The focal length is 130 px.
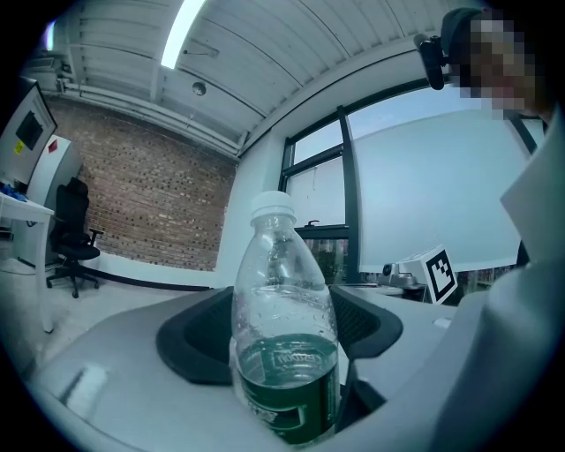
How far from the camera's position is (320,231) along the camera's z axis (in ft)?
3.884

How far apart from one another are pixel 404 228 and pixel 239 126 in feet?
9.297

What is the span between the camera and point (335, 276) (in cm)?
103.7

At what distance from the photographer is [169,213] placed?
171.7 centimetres

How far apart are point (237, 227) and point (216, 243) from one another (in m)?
0.705

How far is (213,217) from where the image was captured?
7.225 ft

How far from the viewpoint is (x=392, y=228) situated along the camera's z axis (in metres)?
0.810

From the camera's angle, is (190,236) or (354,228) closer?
(354,228)

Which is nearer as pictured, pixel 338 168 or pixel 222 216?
pixel 338 168

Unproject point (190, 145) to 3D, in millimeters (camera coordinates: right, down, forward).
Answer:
(-1673, -1433, 1936)

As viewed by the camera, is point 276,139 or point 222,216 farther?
point 222,216

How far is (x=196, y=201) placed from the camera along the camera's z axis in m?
2.018

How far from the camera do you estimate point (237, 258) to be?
1.586 m

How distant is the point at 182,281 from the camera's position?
1722mm

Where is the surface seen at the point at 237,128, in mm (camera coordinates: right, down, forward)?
(-839, -1811, 2146)

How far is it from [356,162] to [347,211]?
0.508 metres

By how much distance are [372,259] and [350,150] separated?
0.985 m
